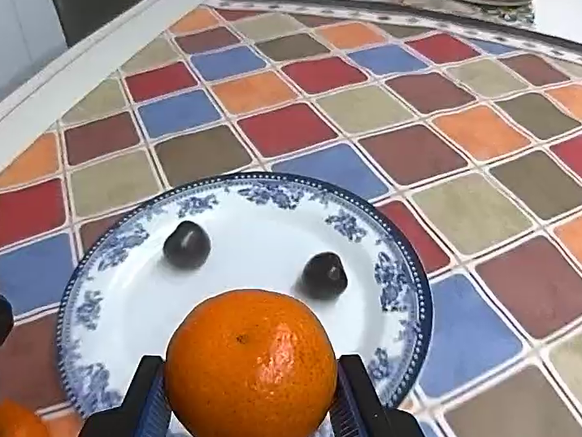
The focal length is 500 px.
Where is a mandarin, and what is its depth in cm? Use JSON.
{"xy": [253, 373], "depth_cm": 9.9}
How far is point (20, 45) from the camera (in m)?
1.053
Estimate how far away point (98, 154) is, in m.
0.426
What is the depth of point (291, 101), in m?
0.450
